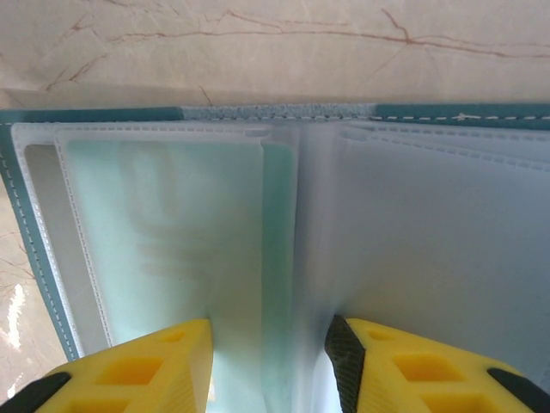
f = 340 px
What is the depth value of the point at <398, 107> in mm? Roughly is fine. 70
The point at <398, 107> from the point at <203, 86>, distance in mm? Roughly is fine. 44
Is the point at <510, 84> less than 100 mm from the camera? Yes
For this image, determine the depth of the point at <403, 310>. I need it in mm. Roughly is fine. 80
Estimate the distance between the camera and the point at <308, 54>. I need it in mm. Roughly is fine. 71
